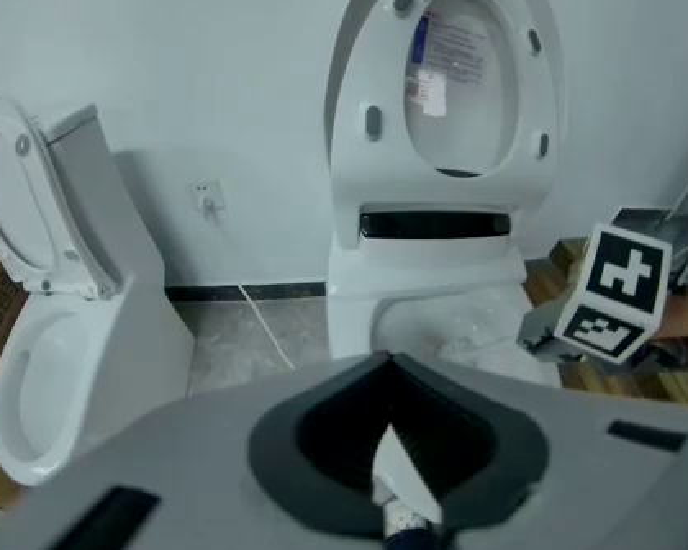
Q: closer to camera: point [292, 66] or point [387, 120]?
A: point [387, 120]
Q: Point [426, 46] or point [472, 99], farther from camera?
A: point [472, 99]
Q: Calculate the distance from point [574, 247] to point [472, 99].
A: 946 mm
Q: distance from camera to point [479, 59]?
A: 276 mm
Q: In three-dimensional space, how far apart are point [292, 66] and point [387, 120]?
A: 253 mm
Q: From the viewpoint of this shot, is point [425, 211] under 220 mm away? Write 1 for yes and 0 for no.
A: 0
